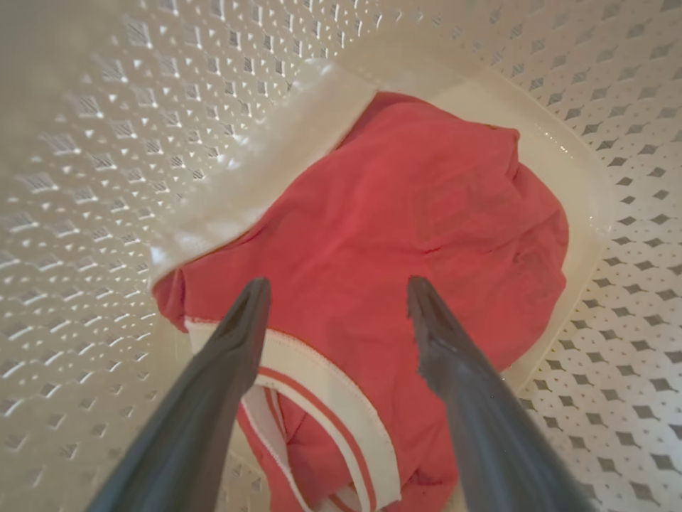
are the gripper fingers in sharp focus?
no, the gripper fingers look blurry.
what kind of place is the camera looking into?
it's looking down into a pale plastic basket with small diamond-shaped holes in its sides.
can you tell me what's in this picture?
a gripper with two dark fingers is reaching toward a red piece of clothing with white trim at the bottom of a pale perforated basket.
Are the camera and point (x=472, y=20) separated by more than 10 in?
no
how far away is the red clothing near (x=410, y=227) from the camera in this shot
In inches, please. Number only.
5.8
Is point (x=564, y=52) nearer the camera than point (x=199, y=70), or is it the reverse?
point (x=199, y=70)
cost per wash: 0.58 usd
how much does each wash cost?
0.58 usd
